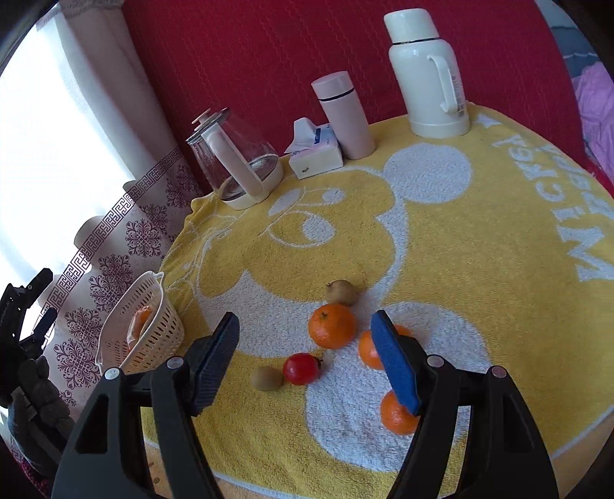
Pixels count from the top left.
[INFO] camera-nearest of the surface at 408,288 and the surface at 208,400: The surface at 208,400.
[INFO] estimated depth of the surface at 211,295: 0.320 m.
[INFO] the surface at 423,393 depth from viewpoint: 0.061 m.
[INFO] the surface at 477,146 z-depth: 0.272 m.
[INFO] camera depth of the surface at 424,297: 0.188 m.
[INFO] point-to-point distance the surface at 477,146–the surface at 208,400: 0.433 m.
